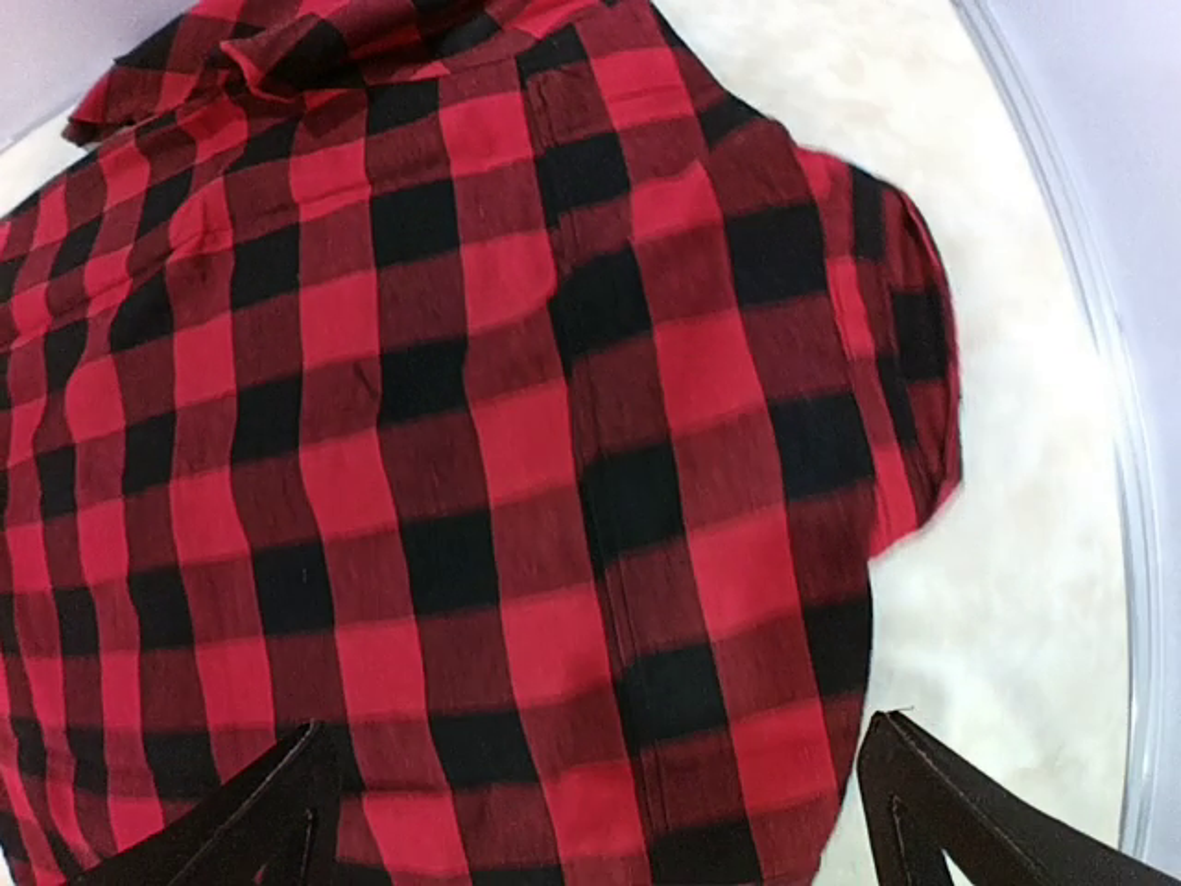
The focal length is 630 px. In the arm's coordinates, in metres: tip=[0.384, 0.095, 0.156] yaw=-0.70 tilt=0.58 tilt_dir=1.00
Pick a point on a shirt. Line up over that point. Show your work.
Shirt: at (477, 405)
Spot straight below the gripper: (630, 635)
Offset right in the picture ≈ -0.058 m
Offset up in the picture ≈ 0.089 m
Picture right, in the arm's axes = (cos(yaw), sin(yaw)) = (cos(-0.70), sin(-0.70)) = (0.765, -0.644)
Picture up, in the arm's axes = (-sin(yaw), cos(yaw)) = (0.644, 0.765)
Move = offset right × picture right + offset up × picture up = -0.058 × (0.765, -0.644) + 0.089 × (0.644, 0.765) = (0.013, 0.105) m
New position = tip + move = (0.384, 0.095) + (0.013, 0.105) = (0.397, 0.200) m
Length of the move = √(0.013² + 0.105²) = 0.106 m
Already lined up (within 0.02 m)? 0.106 ≥ 0.02, so no
